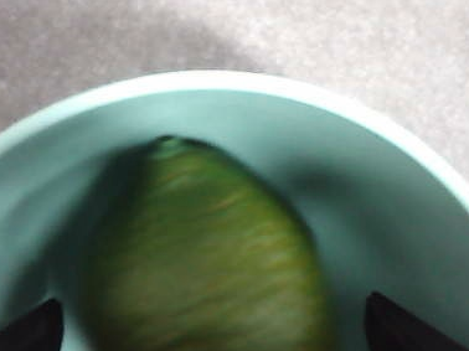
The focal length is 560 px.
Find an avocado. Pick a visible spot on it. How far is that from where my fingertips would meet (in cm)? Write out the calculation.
Where the fingertips would meet: pixel (221, 312), depth ≈ 12.3 cm
Avocado: pixel (209, 319), depth ≈ 10.0 cm
Forward = object depth - fingertip depth = 10.0 - 12.3 = -2.3 cm
Right of the fingertips ≈ -0.2 cm
Down from the fingertips ≈ -0.4 cm
Straight-line distance = √(forward² + right² + down²) = √((-2.3)² + (-0.2)² + (-0.4)²) = 2.3 cm
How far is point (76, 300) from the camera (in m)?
0.127
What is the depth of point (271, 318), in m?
0.102
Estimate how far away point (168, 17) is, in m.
0.151
